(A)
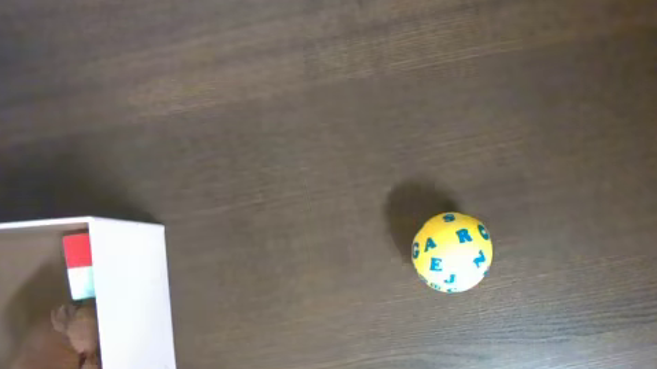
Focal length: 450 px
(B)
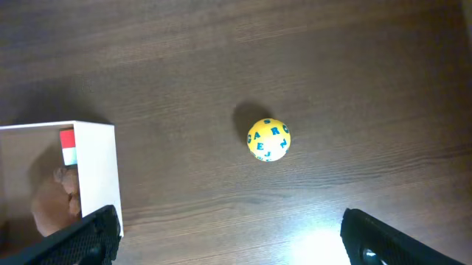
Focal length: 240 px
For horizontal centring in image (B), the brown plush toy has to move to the right.
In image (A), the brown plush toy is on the left.
